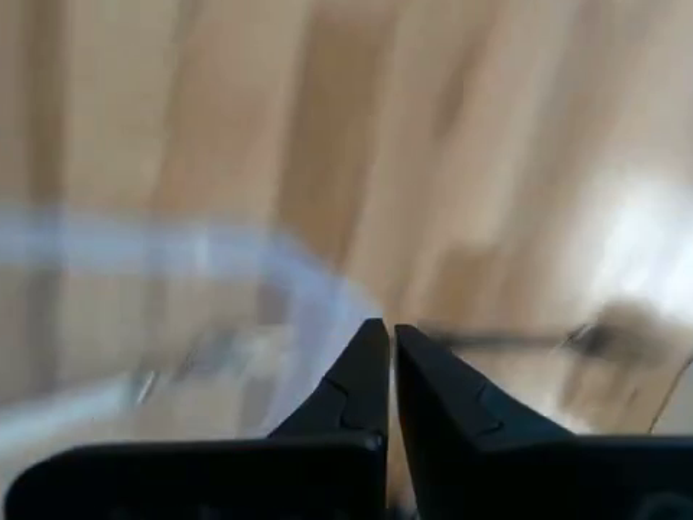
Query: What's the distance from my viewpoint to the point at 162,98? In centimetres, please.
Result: Roughly 19.3 cm.
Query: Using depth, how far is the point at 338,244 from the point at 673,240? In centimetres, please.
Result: Roughly 24.3 cm.
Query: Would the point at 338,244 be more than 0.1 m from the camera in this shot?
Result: Yes.
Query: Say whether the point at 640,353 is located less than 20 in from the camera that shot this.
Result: Yes.
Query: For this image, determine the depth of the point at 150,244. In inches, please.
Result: Roughly 8.3 in.
